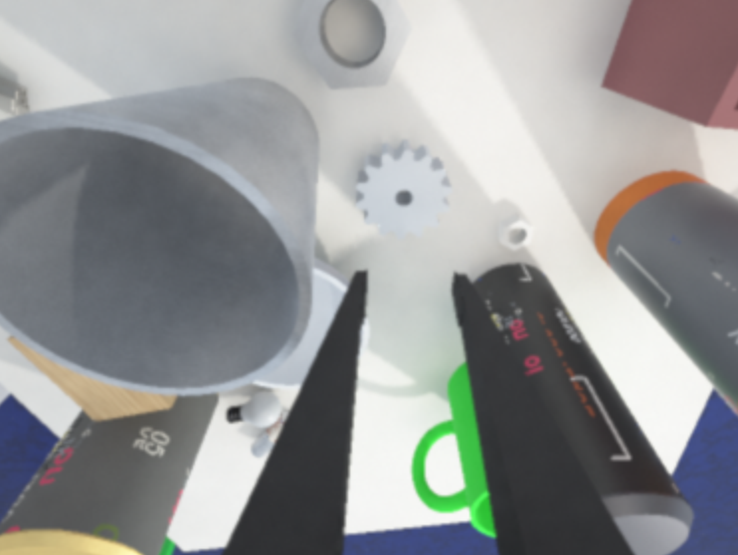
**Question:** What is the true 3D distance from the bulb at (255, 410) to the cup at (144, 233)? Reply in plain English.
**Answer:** Estimated: 172mm.

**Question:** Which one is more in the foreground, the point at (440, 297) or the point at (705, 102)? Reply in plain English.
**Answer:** Looks like the point at (705, 102).

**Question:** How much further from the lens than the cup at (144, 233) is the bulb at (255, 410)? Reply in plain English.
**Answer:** by 134mm

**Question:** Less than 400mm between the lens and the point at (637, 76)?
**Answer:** Yep

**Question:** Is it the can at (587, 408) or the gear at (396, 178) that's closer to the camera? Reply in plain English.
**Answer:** The can is nearer.

